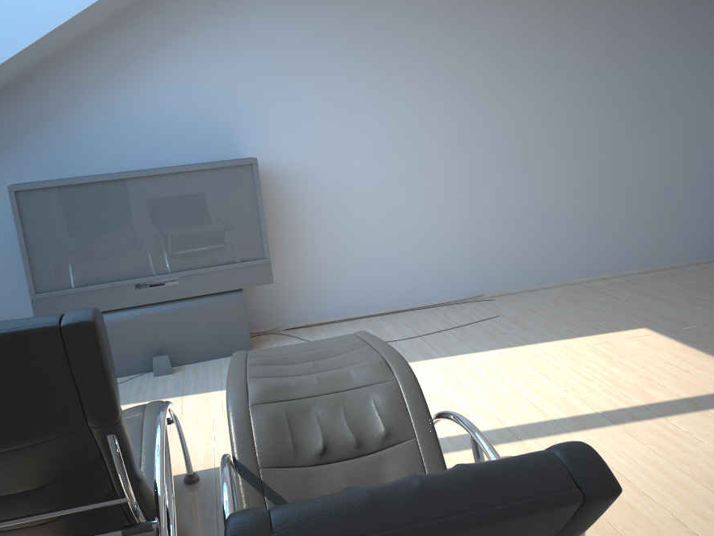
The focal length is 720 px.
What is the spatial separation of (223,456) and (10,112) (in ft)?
13.3

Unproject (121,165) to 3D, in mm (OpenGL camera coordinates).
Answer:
(-1787, 780, -5501)

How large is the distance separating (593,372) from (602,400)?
0.44 meters

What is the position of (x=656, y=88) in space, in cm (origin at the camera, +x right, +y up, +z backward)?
(265, 159, -631)

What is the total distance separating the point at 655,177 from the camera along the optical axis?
21.2 feet

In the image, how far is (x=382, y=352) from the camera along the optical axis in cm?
288

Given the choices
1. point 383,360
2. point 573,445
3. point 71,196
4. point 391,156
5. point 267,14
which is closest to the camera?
point 573,445

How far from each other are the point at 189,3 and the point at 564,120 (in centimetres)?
322

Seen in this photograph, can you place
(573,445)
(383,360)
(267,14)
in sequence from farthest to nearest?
(267,14) → (383,360) → (573,445)

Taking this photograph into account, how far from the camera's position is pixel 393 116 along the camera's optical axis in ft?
19.3

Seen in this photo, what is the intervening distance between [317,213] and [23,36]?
242cm

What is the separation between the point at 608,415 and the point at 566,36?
363cm

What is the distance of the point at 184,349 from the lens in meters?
5.33

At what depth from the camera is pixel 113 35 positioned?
5334 mm

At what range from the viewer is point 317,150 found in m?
5.79

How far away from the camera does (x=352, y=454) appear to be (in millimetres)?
2487

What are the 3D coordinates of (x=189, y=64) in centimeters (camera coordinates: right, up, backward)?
(-127, 154, -548)

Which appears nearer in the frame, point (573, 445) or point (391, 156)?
point (573, 445)

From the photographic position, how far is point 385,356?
2841mm

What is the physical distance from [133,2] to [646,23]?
424 centimetres

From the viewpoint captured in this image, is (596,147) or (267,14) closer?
(267,14)

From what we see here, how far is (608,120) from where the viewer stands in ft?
20.6

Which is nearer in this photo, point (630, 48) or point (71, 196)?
point (71, 196)
